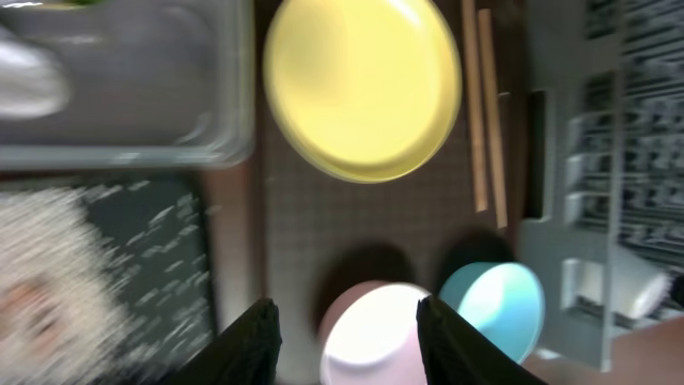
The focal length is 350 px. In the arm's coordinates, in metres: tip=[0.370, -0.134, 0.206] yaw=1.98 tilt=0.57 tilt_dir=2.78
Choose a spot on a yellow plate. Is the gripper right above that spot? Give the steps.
Yellow plate: pixel (361, 68)
Where the gripper would land: (238, 219)
Error right in the image ≈ 0.110 m
Error up in the image ≈ 0.135 m
Image right, in the arm's axes = (cos(yaw), sin(yaw)) = (cos(1.98), sin(1.98)) = (-0.398, 0.917)
Image up, in the arm's axes = (-sin(yaw), cos(yaw)) = (-0.917, -0.398)
Move = error right * image right + error up * image up = 0.110 * (-0.398, 0.917) + 0.135 * (-0.917, -0.398) = (-0.168, 0.047) m
Goal = tip + move = (0.370, -0.134) + (-0.168, 0.047) = (0.202, -0.087) m
Distance to move = sqrt((-0.168)^2 + 0.047^2) = 0.174 m
Lined up (within 0.02 m)? 0.174 >= 0.02, so no
